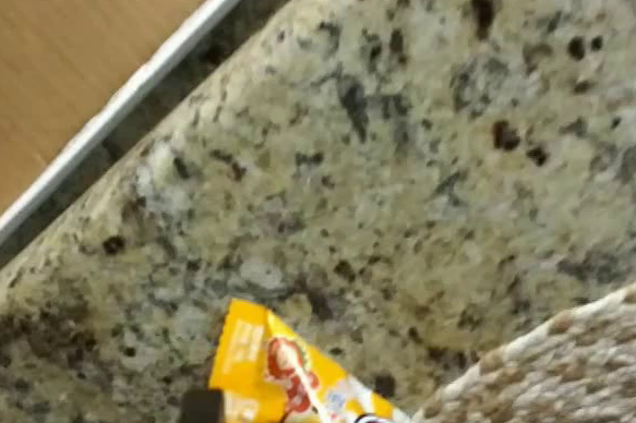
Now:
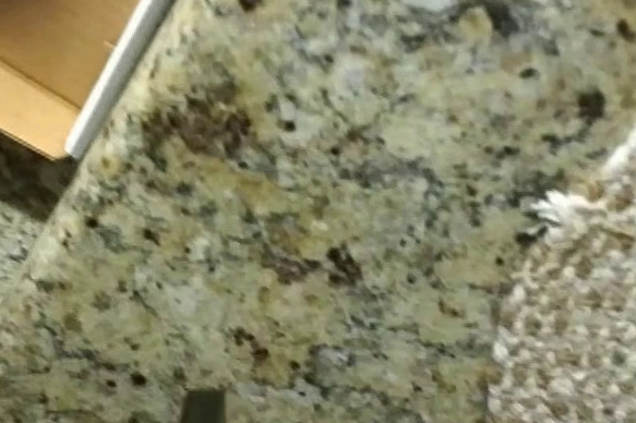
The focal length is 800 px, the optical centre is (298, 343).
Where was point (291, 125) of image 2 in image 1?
[132, 352]
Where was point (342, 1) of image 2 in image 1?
[191, 265]
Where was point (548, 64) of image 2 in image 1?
[353, 348]
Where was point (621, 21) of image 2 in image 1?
[412, 328]
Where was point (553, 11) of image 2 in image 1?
[361, 309]
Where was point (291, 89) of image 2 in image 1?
[137, 323]
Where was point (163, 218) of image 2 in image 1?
out of view
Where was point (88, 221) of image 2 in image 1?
out of view
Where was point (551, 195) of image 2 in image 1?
out of view
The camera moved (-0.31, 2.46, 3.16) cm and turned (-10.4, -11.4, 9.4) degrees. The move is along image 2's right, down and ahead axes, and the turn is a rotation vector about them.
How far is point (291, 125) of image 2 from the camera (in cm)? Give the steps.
In image 1: (132, 352)
Lens distortion: small
Corrected for the turn = (132, 352) rotated by (10.4, 11.4, -9.4) degrees = (284, 221)
Shift in y = 221 - 125 = 96 px
Pixels from centre = 221 - 343 = -122 px
Depth = (focal length * move down - pixels from centre * move ahead) / shift = (800 * 2.46 - (-122) * 3.16) / 96 = (1968 - (-385.52)) / 96 = 2353.52 / 96 = 24.5 cm
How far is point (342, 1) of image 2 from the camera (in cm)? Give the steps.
In image 1: (191, 265)
Lens distortion: small
Corrected for the turn = (191, 265) rotated by (10.4, 11.4, -9.4) degrees = (326, 122)
Shift in y = 122 - 1 = 121 px
Pixels from centre = 122 - 343 = -221 px
Depth = (focal length * move down - pixels from centre * move ahead) / shift = (800 * 2.46 - (-221) * 3.16) / 121 = (1968 - (-698.36)) / 121 = 2666.36 / 121 = 22.0 cm
